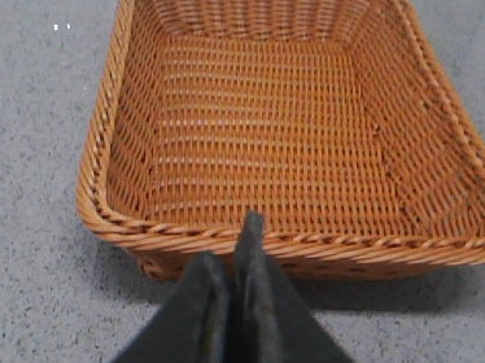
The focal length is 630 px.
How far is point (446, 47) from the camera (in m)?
0.643
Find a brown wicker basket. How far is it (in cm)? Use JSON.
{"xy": [287, 95], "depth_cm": 51.8}
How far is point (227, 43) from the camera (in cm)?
57.8
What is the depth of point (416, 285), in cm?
39.2
